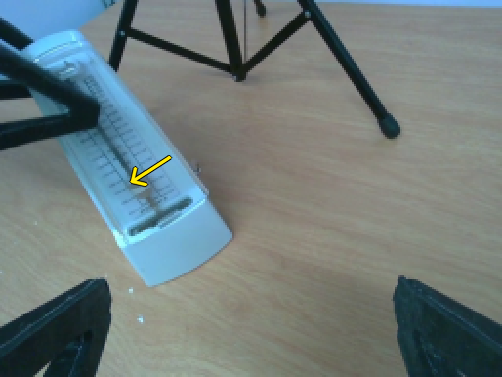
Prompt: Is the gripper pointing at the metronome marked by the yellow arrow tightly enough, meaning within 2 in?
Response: No

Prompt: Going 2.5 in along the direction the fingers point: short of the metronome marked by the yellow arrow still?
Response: Yes

